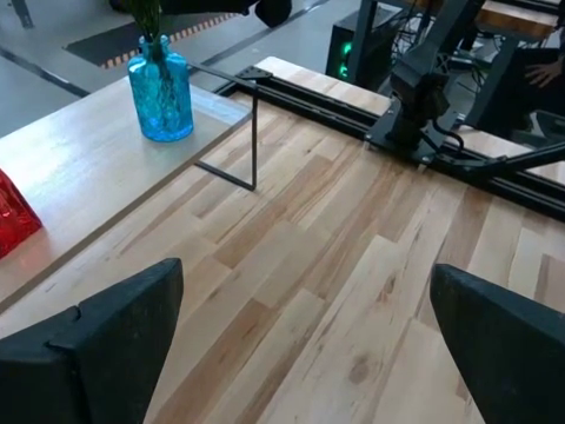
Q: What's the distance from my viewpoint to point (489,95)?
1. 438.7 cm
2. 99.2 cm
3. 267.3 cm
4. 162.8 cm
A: 4
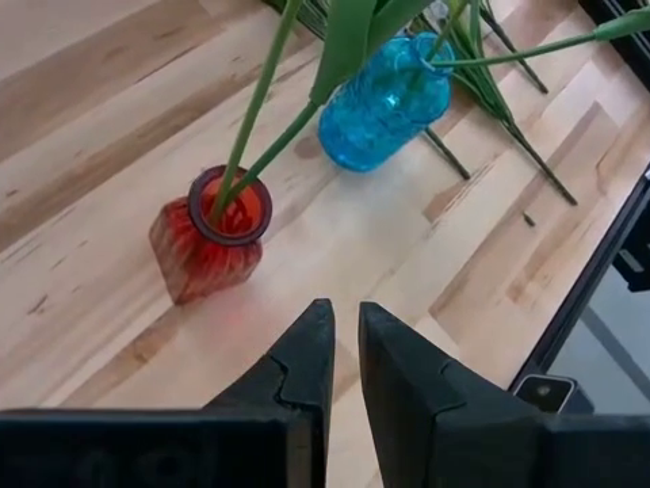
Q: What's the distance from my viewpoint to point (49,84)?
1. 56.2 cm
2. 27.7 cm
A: 2
